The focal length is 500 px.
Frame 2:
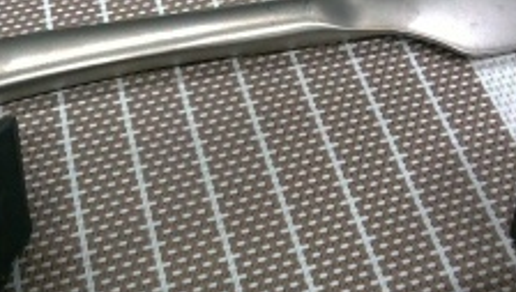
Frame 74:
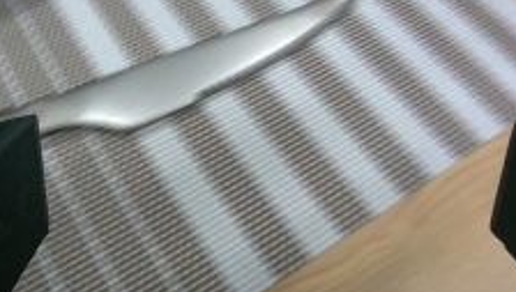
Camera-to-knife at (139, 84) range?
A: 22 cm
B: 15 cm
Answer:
B
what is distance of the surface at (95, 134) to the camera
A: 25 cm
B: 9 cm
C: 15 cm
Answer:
C
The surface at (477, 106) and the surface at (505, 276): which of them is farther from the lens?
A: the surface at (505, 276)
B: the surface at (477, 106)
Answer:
B
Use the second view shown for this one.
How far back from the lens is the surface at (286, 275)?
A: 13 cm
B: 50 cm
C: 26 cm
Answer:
A
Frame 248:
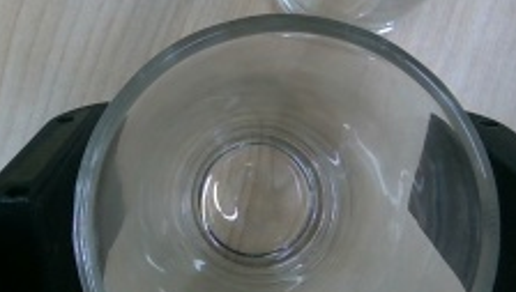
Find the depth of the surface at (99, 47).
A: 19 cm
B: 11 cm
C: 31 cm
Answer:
A
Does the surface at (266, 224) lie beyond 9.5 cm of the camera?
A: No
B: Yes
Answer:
B
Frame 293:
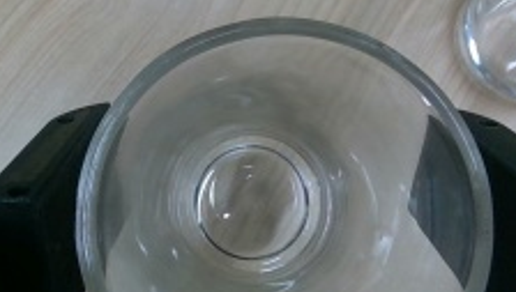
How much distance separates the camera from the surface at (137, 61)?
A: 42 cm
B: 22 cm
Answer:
B
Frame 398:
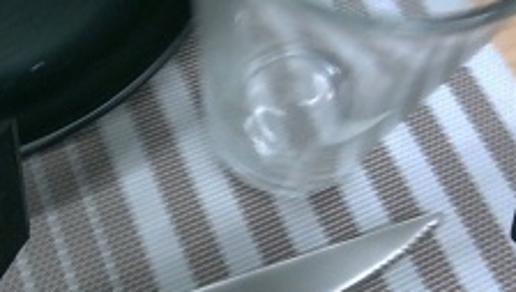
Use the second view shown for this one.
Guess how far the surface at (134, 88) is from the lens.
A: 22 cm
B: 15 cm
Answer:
B
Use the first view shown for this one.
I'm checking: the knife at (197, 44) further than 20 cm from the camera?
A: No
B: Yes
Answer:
A
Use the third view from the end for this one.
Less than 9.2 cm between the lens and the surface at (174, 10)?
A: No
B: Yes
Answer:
A
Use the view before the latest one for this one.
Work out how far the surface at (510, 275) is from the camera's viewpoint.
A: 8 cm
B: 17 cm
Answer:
A
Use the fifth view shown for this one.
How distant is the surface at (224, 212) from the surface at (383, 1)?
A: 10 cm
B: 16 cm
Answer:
A
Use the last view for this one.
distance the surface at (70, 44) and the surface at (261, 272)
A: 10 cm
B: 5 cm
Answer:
A
